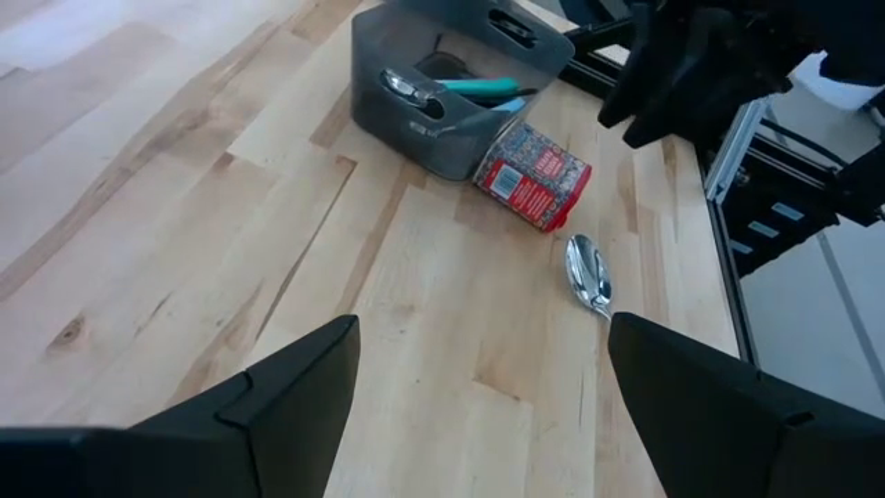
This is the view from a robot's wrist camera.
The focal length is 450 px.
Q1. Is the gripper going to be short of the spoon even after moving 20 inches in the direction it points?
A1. No.

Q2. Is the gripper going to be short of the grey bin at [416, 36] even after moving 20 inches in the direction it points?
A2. No.

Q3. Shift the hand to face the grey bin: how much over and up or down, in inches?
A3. 1.7 left, 4.3 up

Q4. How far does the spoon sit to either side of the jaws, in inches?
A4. 4.0 right

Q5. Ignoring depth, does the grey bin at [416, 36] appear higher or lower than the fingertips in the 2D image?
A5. Higher.

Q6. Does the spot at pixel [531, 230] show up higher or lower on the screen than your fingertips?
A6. Higher.

